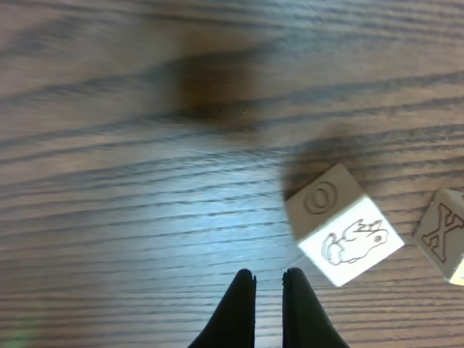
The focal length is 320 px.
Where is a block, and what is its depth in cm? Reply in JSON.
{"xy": [346, 237], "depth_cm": 11.2}
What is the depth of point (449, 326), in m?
0.186
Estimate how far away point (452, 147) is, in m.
0.136
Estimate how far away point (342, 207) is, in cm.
11.0
